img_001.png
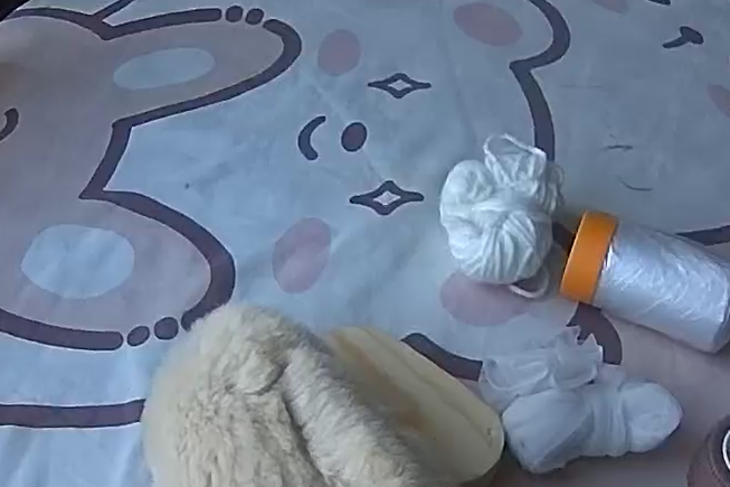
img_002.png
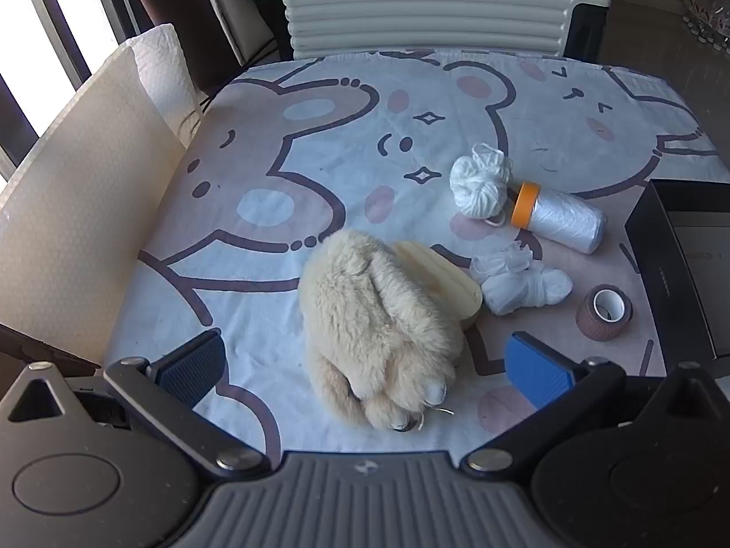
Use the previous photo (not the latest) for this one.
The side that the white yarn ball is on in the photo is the right.
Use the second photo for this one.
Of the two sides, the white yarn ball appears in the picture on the right.
